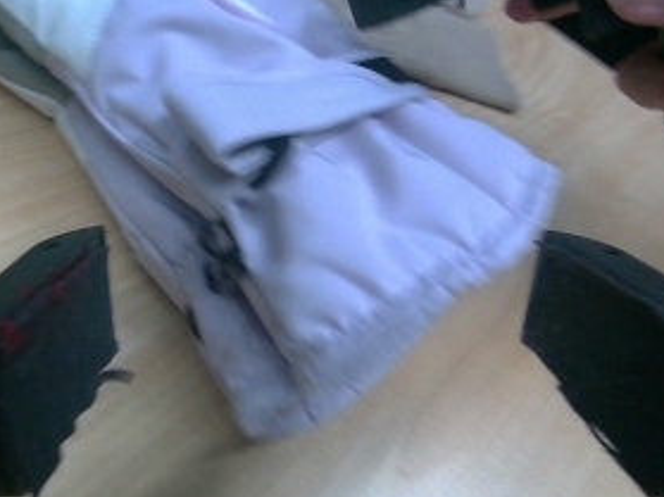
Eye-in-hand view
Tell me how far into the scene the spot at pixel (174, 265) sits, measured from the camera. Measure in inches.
6.1
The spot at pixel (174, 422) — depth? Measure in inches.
6.0
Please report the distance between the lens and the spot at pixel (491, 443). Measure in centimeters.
18.9
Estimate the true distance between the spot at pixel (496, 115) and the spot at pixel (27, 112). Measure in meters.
0.254
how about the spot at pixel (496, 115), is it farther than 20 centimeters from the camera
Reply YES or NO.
YES.
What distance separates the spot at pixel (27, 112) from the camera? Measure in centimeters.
19.6
